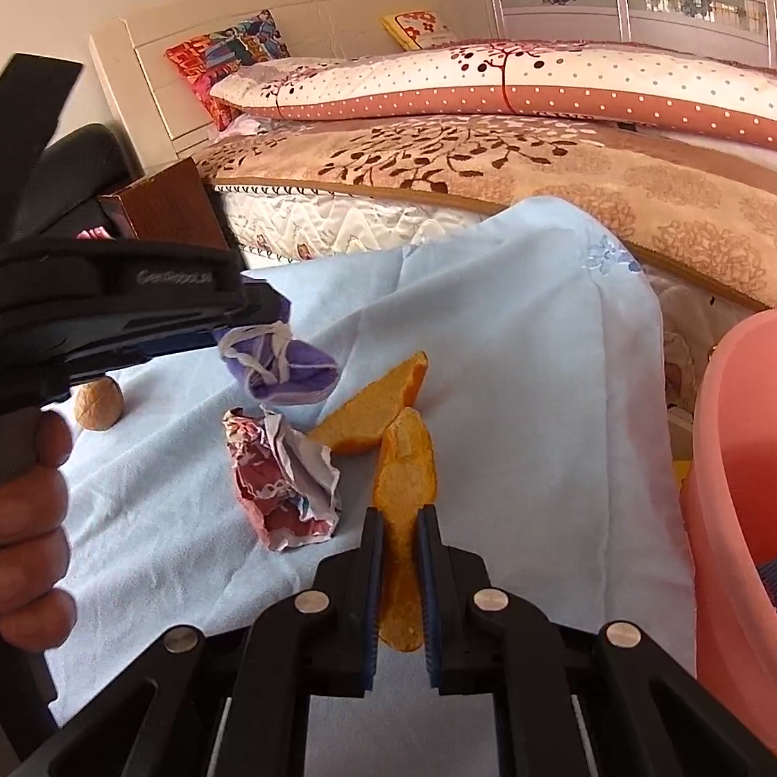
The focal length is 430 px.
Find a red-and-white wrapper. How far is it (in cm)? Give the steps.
Pixel: (287, 479)
Edges: (273, 412), (301, 545)
Size in the image = √((301 − 273)² + (545 − 412)²) = 136 px
Physical size ≈ 5.5 cm
Depth = focal length × physical size / size in the image = 430 × 5.5 / 136 = 17.4 cm
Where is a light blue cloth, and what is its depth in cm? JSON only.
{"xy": [534, 319], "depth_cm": 22.3}
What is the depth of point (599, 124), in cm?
45.0
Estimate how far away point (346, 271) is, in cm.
28.1
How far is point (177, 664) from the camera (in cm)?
5.7
